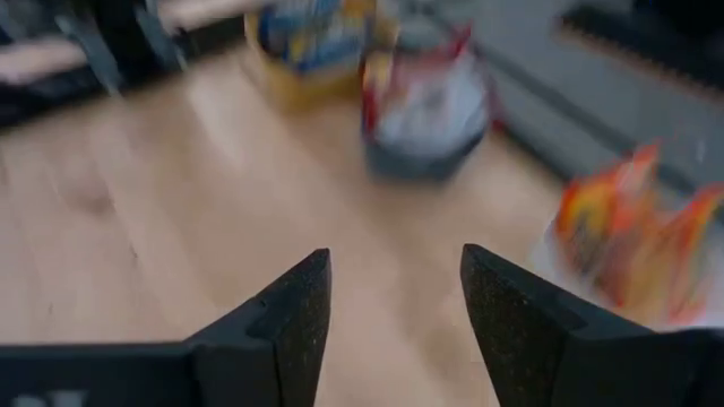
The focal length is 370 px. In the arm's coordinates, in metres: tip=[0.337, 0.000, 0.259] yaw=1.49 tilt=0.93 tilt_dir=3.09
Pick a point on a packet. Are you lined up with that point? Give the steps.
Packet: pixel (637, 249)
Going straight down, the gripper lands at: (382, 381)
Gap right in the image ≈ 0.229 m
Gap up in the image ≈ 0.098 m
Image right, in the arm's axes = (cos(yaw), sin(yaw)) = (cos(1.49), sin(1.49)) = (0.081, 0.997)
Image up, in the arm's axes = (-sin(yaw), cos(yaw)) = (-0.997, 0.081)
Move = gap right × image right + gap up × image up = 0.229 × (0.081, 0.997) + 0.098 × (-0.997, 0.081) = (-0.079, 0.236) m
Target = tip + move = (0.337, 0.000) + (-0.079, 0.236) = (0.258, 0.236) m
Length of the move = √((-0.079)² + 0.236²) = 0.249 m
Lined up (within 0.02 m)? 0.249 ≥ 0.02, so no
